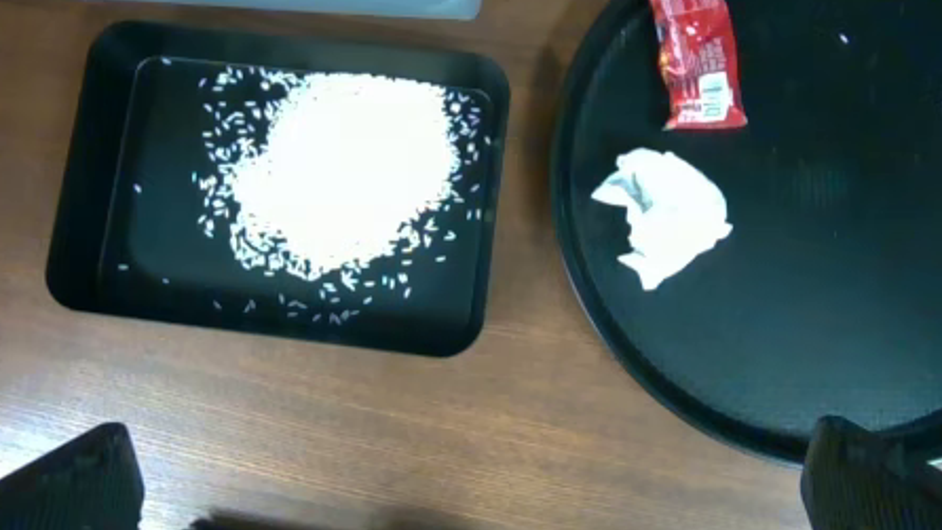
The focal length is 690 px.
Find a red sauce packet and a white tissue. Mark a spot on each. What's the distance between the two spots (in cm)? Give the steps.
Red sauce packet: pixel (698, 53), depth: about 43.2 cm
White tissue: pixel (666, 193), depth: about 42.5 cm
Gap across the image: about 9.1 cm
Depth gap = 43.2 - 42.5 = 0.7 cm
Total distance = sqrt(gap across the image^2 + depth gap^2) = sqrt(9.1^2 + 0.7^2) = 9.1 cm
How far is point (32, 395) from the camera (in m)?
0.44
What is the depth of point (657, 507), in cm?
42.3
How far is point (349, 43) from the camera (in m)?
0.45
